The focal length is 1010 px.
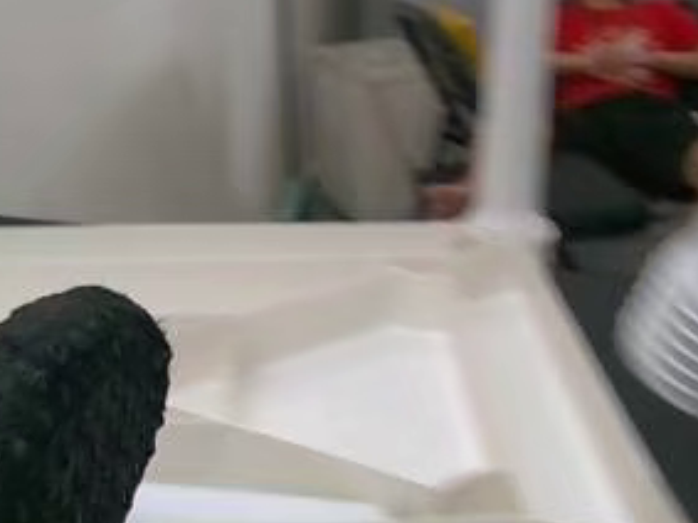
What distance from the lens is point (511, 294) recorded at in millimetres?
495

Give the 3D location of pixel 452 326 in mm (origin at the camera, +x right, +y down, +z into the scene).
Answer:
(52, 32, 501)

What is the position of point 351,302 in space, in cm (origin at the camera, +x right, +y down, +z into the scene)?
(0.2, 2.0, 50.1)

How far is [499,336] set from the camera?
1.549 feet

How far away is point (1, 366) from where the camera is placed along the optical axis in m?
0.077

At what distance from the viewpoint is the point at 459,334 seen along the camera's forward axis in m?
0.494

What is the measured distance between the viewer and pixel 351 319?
19.68 inches

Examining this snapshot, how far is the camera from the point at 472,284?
50.6 cm

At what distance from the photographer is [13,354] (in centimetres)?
7.9

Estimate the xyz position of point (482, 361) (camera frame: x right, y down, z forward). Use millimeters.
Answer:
(62, 46, 465)

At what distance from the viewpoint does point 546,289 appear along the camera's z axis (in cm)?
48.0

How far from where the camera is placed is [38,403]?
0.075 m
